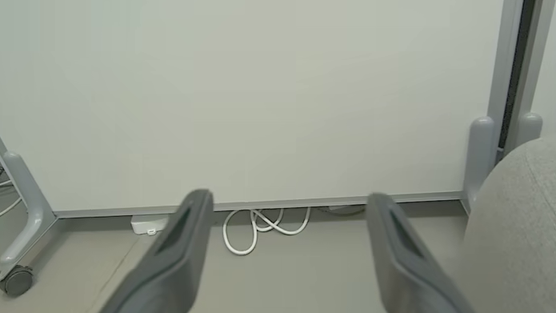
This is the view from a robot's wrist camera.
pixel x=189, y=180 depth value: 0.814 m.
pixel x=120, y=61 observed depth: 0.701 m.
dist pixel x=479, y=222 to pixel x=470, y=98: 0.296 m.
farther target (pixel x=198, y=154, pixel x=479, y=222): Pixel x=198, y=154.
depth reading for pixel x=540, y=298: 0.289 m.
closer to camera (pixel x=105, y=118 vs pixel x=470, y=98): Pixel x=470, y=98.
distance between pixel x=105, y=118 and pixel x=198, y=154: 0.186 m.
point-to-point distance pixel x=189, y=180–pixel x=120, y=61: 0.261 m.
